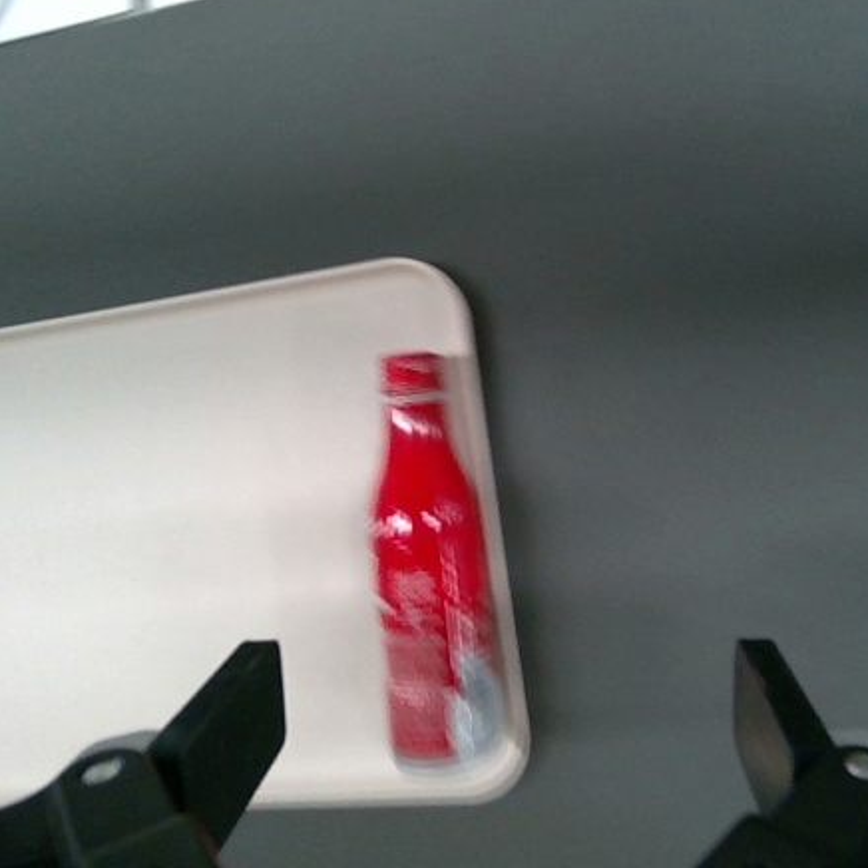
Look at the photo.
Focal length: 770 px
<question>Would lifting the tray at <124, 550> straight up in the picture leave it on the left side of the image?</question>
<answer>Yes.</answer>
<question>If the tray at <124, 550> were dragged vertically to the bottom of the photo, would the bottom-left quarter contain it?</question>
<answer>Yes.</answer>
